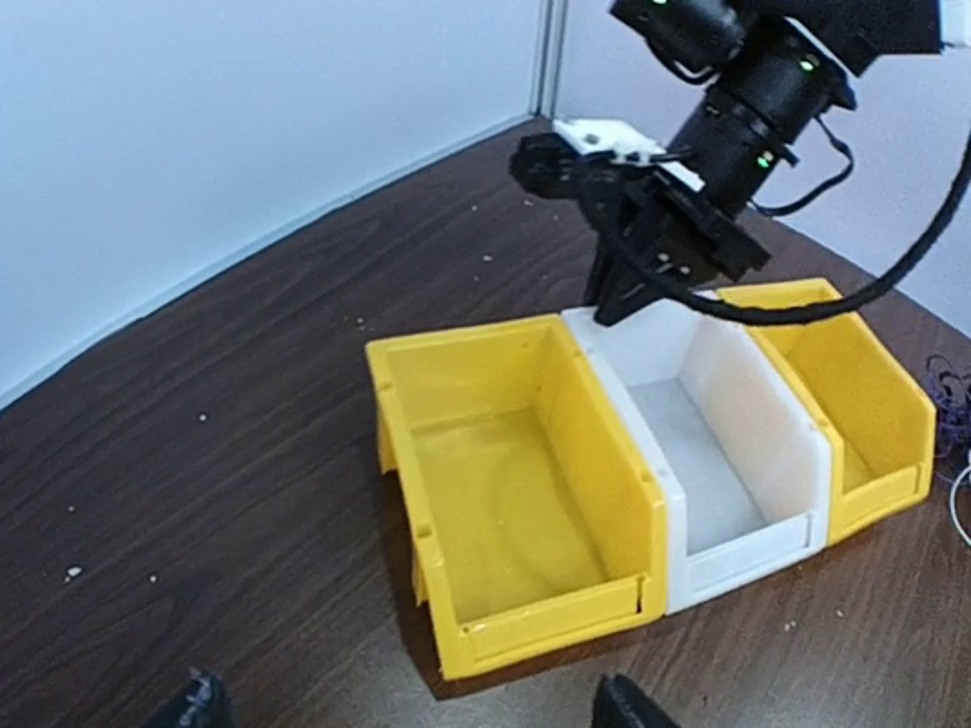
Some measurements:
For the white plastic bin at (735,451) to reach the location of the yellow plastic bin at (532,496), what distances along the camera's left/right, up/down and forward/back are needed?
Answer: left: 5.6 inches, then down: 1.0 inches, then forward: 0.1 inches
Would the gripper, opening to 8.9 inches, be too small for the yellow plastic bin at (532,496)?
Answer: no
